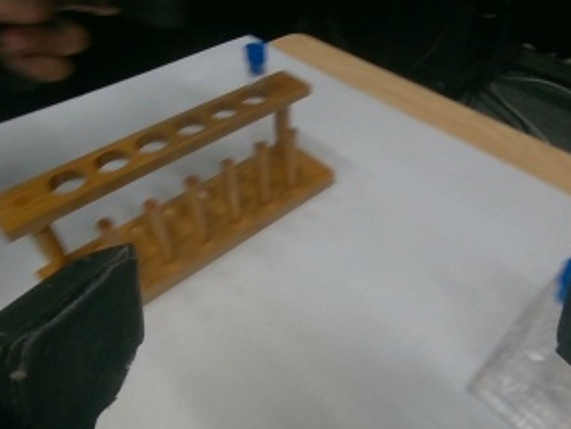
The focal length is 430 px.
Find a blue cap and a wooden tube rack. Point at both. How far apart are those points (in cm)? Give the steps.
Blue cap: pixel (255, 48), depth ≈ 31.0 cm
Wooden tube rack: pixel (188, 228), depth ≈ 33.4 cm
Offset in the image plane ≈ 14.1 cm
Depth offset = 33.4 - 31.0 = 2.4 cm
Total distance = √(offset in the image plane² + depth offset²) = √(14.1² + 2.4²) = 14.3 cm
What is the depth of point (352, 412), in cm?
25.4
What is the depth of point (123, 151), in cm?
28.4
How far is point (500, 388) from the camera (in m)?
0.258
